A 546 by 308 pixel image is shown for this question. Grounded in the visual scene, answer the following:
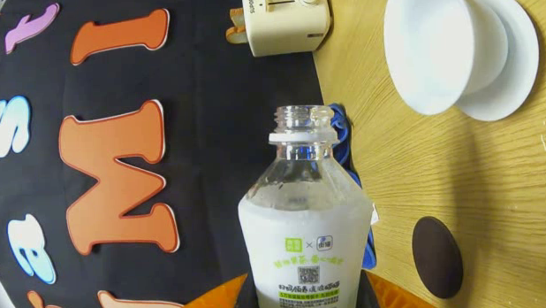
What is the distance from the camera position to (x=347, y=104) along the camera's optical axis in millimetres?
446

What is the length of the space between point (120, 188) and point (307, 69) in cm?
52.5

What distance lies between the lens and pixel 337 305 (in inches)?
3.94

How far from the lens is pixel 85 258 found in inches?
21.37

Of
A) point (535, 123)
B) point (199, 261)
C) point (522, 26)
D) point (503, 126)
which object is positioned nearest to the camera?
point (522, 26)

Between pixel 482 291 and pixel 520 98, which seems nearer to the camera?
pixel 520 98

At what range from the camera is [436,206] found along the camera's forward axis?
0.204 meters

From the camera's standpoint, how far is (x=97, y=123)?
1.893ft

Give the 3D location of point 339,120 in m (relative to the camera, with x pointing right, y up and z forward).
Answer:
(0.110, 0.063, 0.456)

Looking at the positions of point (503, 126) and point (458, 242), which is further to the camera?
point (458, 242)

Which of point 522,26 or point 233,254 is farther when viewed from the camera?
point 233,254

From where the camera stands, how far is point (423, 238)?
0.226 m

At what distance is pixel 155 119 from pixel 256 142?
0.234 metres

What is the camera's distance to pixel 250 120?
611 mm

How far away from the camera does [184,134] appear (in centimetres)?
58.9

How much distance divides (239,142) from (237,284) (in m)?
0.490

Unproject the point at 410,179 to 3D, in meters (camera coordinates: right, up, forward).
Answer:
(0.131, -0.027, 0.246)

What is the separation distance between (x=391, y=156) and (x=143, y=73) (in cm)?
59.3

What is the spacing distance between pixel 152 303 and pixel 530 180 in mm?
704

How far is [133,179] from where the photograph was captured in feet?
1.824

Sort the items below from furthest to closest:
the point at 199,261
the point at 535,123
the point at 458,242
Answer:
the point at 199,261, the point at 458,242, the point at 535,123

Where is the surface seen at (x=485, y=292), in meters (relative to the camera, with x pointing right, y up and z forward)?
(0.145, -0.111, 0.132)

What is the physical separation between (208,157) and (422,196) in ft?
1.475
